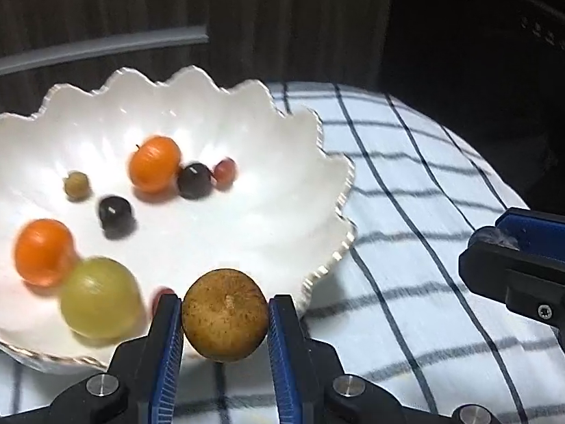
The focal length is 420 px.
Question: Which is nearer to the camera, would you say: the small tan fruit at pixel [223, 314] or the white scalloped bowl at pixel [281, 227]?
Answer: The small tan fruit.

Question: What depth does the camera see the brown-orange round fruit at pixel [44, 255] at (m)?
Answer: Approx. 0.242 metres.

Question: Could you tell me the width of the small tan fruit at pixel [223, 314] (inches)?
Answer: Approx. 0.9 inches.

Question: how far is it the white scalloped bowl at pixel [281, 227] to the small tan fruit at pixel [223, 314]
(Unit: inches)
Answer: Approx. 7.6 inches.

